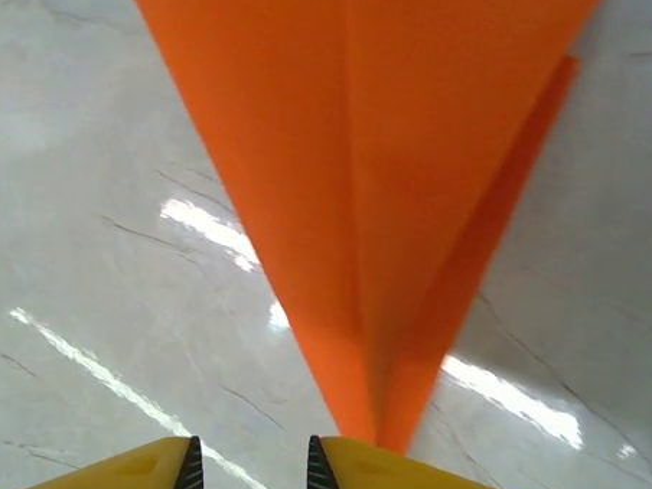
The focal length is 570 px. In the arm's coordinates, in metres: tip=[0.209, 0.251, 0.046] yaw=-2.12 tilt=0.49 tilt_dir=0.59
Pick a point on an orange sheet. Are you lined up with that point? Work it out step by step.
Orange sheet: pixel (369, 68)
Spot straight below the gripper: (328, 369)
Gap right in the picture ≈ 0.007 m
Gap up in the picture ≈ 0.063 m
Picture right, in the arm's axes = (cos(yaw), sin(yaw)) = (cos(-2.12), sin(-2.12)) = (-0.522, -0.853)
Picture up, in the arm's axes = (-sin(yaw), cos(yaw)) = (0.853, -0.522)
Move = gap right × picture right + gap up × picture up = 0.007 × (-0.522, -0.853) + 0.063 × (0.853, -0.522) = (0.050, -0.039) m
New position = tip + move = (0.209, 0.251) + (0.050, -0.039) = (0.259, 0.212) m
Distance to move = √(0.050² + (-0.039)²) = 0.063 m
Lined up (within 0.02 m)? 0.063 ≥ 0.02, so no
